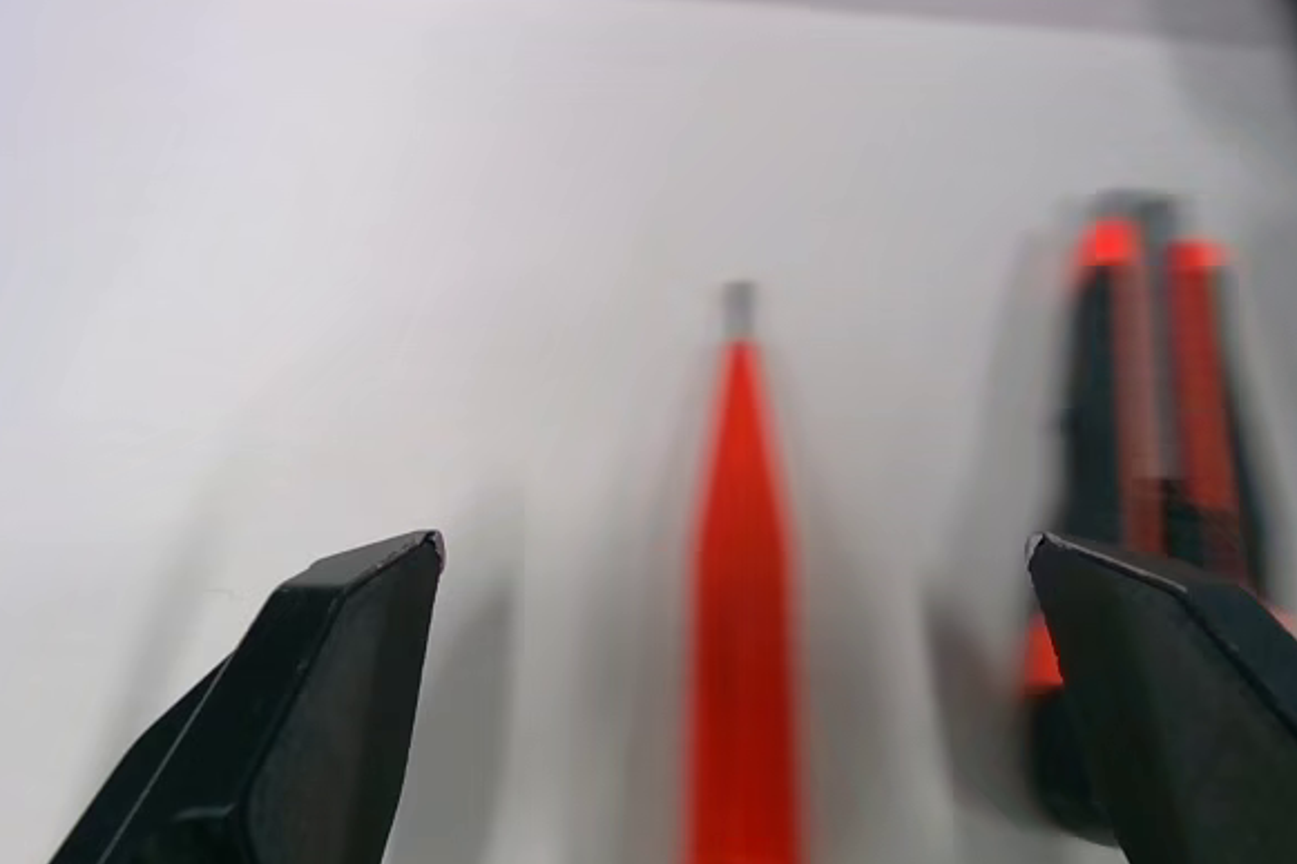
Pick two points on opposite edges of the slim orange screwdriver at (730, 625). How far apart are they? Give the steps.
Real size: about 1.5 cm
Endpoints: (693, 625), (791, 625)
Size in the image = 791 - 693 = 98 px
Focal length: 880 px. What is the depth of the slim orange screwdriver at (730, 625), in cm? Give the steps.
Depth = focal length * real size / size in the image = 880 * 1.5 / 98 = 13.5 cm
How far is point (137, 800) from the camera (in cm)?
6.0
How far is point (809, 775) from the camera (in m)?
0.127
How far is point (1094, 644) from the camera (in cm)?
9.0
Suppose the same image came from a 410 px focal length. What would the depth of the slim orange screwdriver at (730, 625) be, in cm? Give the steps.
Depth = focal length * real size / size in the image = 410 * 1.5 / 98 = 6.3 cm
